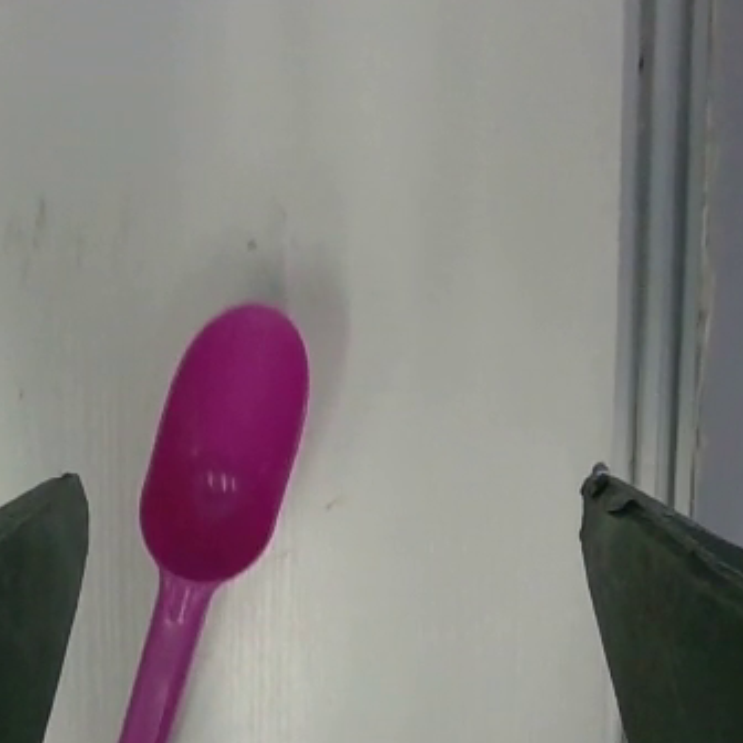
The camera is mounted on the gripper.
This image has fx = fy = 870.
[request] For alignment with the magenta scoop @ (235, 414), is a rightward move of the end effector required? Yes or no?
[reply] no
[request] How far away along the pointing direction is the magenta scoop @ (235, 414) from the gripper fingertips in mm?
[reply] about 136 mm
